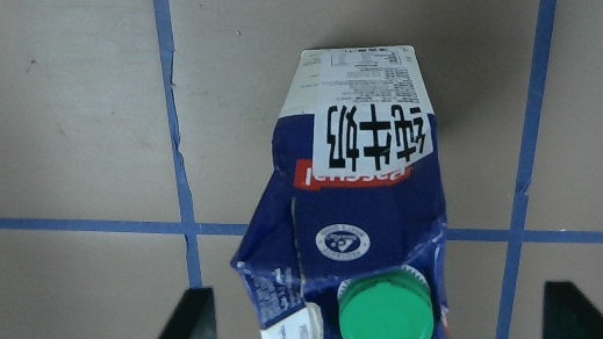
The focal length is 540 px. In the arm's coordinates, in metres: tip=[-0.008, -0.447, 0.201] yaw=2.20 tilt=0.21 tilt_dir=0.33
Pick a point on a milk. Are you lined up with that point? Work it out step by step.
Milk: at (363, 207)
Spot straight below the gripper: (375, 276)
Offset right in the image ≈ -0.004 m
Offset up in the image ≈ 0.009 m
Image right, in the arm's axes = (cos(yaw), sin(yaw)) = (cos(2.20), sin(2.20)) = (-0.589, 0.808)
Image up, in the arm's axes = (-sin(yaw), cos(yaw)) = (-0.808, -0.589)
Move = offset right × image right + offset up × image up = -0.004 × (-0.589, 0.808) + 0.009 × (-0.808, -0.589) = (-0.005, -0.009) m
New position = tip + move = (-0.008, -0.447) + (-0.005, -0.009) = (-0.013, -0.456) m
Length of the move = √((-0.005)² + (-0.009)²) = 0.010 m
Lined up (within 0.02 m)? 0.010 < 0.02, so yes
